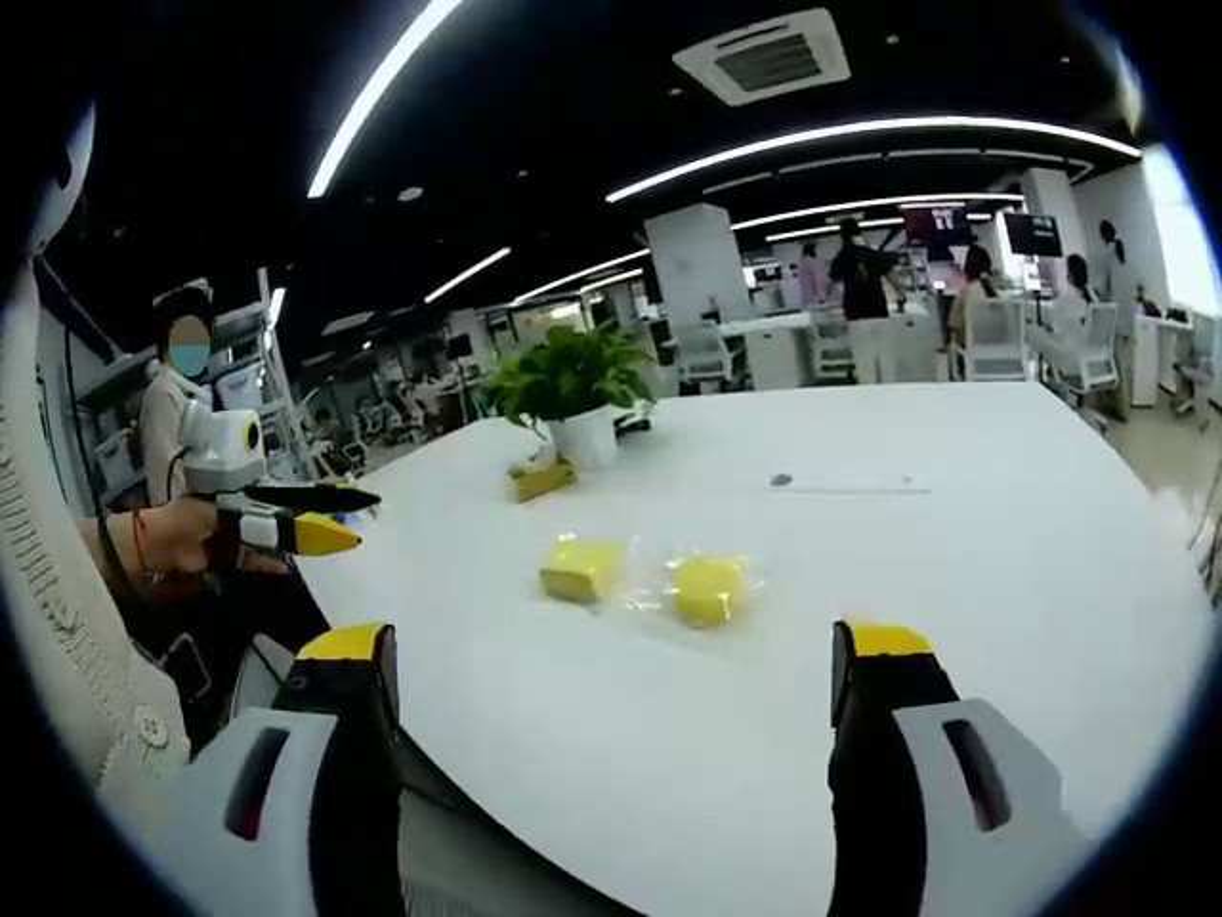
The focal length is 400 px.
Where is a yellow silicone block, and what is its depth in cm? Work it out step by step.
Position in the image: (579, 572)
Opposite edges: (541, 568), (617, 575)
Apparent span = √((617 - 541)² + (575 - 568)²) = 76 px
Real span ≈ 9.5 cm
Depth = focal length · real span / apparent span = 400 · 9.5 / 76 = 50.0 cm
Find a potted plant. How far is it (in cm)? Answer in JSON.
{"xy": [566, 383], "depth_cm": 76.3}
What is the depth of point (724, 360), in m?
3.332
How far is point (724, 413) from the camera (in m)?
1.044
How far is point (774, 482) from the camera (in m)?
0.615
